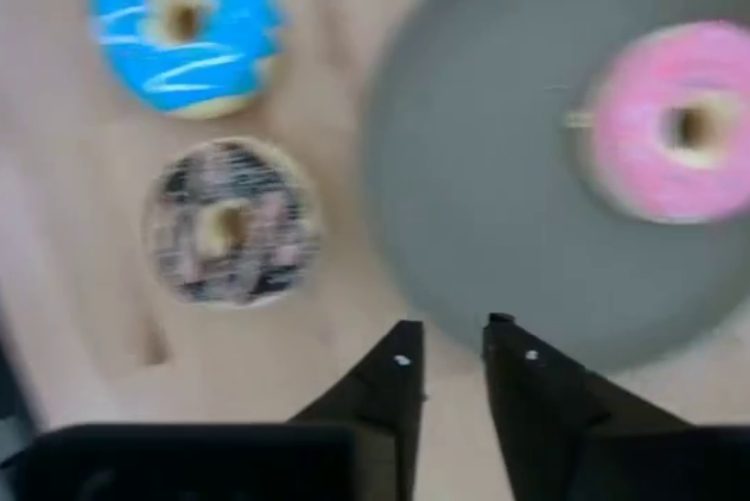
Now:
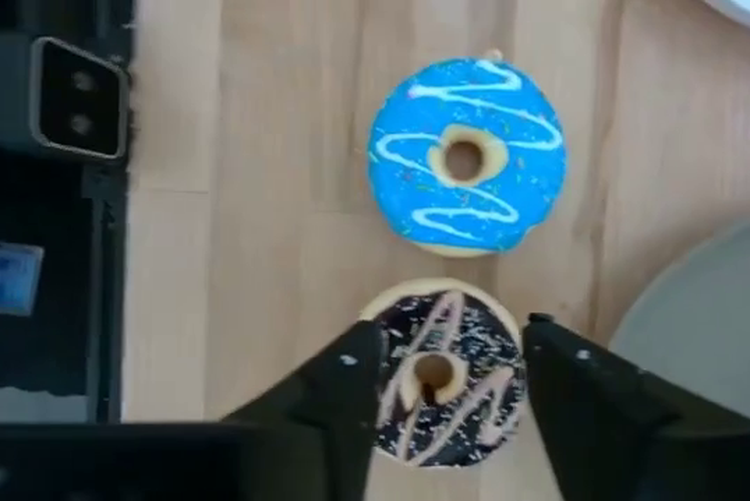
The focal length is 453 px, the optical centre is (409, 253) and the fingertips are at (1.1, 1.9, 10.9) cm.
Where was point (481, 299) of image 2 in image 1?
[240, 141]
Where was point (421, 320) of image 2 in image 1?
[191, 176]
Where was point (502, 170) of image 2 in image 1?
[211, 19]
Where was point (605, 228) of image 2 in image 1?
[345, 45]
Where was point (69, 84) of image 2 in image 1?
out of view
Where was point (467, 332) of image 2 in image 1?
[233, 173]
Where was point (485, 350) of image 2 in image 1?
[252, 182]
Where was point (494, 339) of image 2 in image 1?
[257, 171]
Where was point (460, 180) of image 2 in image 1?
[185, 41]
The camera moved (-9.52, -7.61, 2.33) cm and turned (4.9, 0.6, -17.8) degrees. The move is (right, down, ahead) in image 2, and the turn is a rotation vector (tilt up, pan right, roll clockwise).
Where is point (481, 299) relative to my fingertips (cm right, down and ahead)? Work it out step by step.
Match in image 1: (240, 141)
Lens distortion: small
Without the rotation = (240, 141) rotated by (-4.9, -0.6, 17.8) degrees = (274, 135)
Parallax in x = 274 − 481 = -207 px
Pixels from centre = 274 − 409 = -135 px
Depth = (focal length × move right − pixels from centre × move ahead) / parallax = (453 × (-9.52) − (-135) × 2.33) / (-207) = (-4312.56 − (-314.55)) / (-207) = -3998.01 / (-207) = 19.3 cm
Right of the camera = (x − centre x) × depth / focal length = (481 − 409) × 19.3 / 453 = 3.1 cm
Down from the camera = (y − centre y) × depth / focal length = (299 − 253) × 19.3 / 453 = 2.0 cm
Offset = (right, down, depth) − fingertips = (3.1, 2.0, 19.3) − (1.1, 1.9, 10.9) = (2.0, 0.1, 8.4) cm
Would the fingertips close on that exact spot? no
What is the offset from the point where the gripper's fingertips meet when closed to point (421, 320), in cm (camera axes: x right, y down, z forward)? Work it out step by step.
Match in image 1: (191, 176)
Lens distortion: small
Without the rotation = (191, 176) rotated by (-4.9, -0.6, 17.8) degrees = (217, 152)
Parallax in x = 217 − 421 = -204 px
Pixels from centre = 217 − 409 = -192 px
Depth = (focal length × move right − pixels from centre × move ahead) / parallax = (453 × (-9.52) − (-192) × 2.33) / (-204) = (-4312.56 − (-447.36)) / (-204) = -3865.2 / (-204) = 18.9 cm
Right of the camera = (x − centre x) × depth / focal length = (421 − 409) × 18.9 / 453 = 0.5 cm
Down from the camera = (y − centre y) × depth / focal length = (320 − 253) × 18.9 / 453 = 2.8 cm
Offset = (right, down, depth) − fingertips = (0.5, 2.8, 18.9) − (1.1, 1.9, 10.9) = (-0.6, 0.9, 8.0) cm
Would the fingertips close on that exact spot? no
